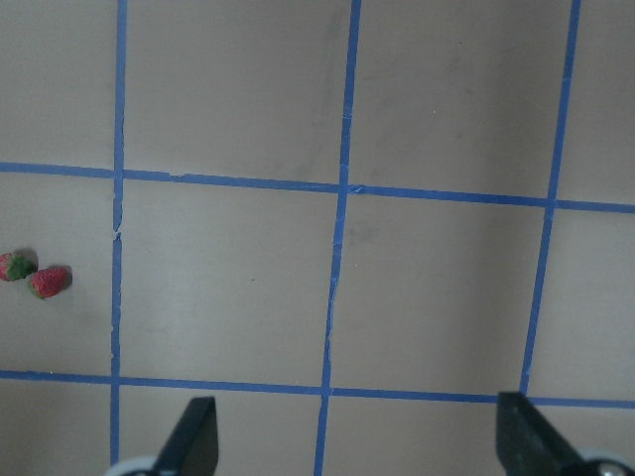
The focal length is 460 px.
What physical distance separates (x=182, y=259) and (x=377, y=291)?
22.3 cm

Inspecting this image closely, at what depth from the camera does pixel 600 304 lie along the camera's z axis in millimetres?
540

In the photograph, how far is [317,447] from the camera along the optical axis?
55.1 cm

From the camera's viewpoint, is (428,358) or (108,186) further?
(428,358)

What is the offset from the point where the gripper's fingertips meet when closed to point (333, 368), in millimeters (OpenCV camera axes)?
(6, 92, 378)

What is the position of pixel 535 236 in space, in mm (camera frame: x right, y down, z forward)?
(247, -4, 525)

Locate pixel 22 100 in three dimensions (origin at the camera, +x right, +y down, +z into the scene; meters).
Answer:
(-0.312, -0.147, 0.482)

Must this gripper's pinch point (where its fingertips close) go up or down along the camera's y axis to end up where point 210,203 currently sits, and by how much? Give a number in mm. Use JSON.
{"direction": "up", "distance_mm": 97}

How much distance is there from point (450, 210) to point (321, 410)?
0.908ft

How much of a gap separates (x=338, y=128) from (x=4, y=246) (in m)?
0.388

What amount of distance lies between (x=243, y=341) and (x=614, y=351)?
442 millimetres

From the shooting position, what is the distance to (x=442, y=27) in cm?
48.9

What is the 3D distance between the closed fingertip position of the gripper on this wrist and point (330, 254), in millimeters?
361

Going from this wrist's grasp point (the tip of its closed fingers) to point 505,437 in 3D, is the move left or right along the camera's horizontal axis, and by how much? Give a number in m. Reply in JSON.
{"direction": "right", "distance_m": 0.044}

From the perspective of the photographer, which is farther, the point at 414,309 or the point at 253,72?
the point at 414,309

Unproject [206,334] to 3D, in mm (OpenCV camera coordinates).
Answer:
(-128, 108, 526)

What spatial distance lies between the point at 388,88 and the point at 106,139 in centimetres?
30.7

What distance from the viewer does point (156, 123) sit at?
0.491 metres

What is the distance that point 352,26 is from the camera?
485 mm

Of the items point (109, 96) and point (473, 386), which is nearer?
point (109, 96)

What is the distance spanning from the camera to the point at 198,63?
0.484m

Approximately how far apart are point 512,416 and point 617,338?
515 millimetres

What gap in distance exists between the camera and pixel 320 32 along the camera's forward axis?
0.485 m

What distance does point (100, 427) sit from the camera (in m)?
0.536

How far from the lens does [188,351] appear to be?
52.8 cm
